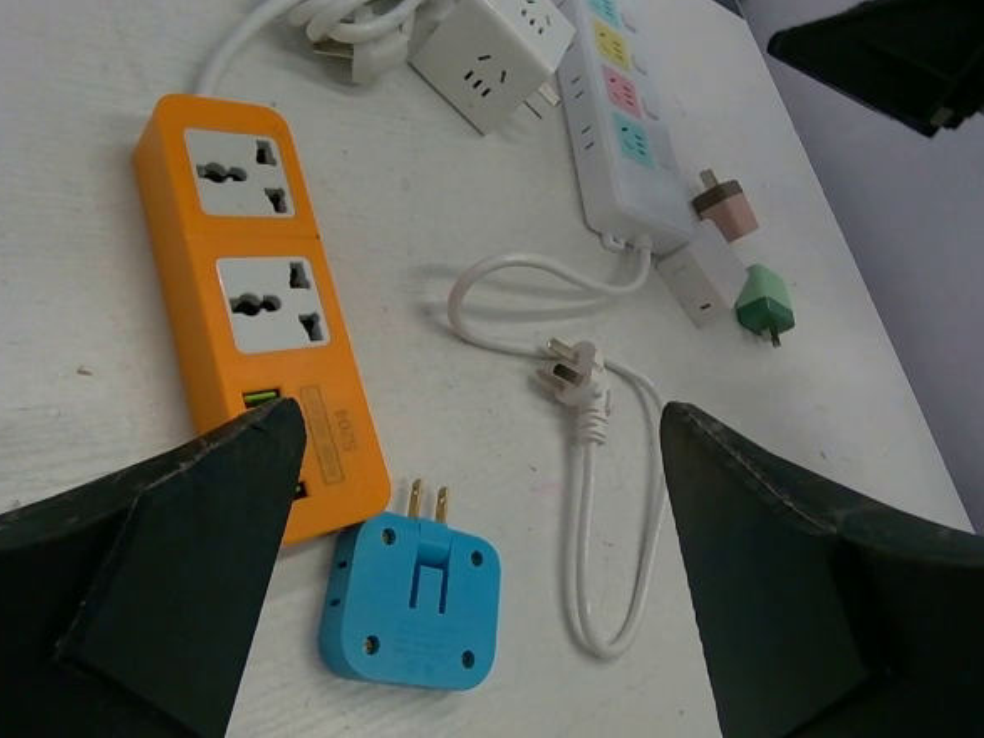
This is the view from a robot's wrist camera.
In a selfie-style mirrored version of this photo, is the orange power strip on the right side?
Yes
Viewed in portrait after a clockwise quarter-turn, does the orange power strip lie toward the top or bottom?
Top
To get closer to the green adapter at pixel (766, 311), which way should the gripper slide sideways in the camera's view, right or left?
Right
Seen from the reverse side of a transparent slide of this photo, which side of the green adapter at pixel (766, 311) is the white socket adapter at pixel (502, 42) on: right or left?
Right
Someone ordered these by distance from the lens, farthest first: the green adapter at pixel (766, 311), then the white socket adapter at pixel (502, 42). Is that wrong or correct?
Correct
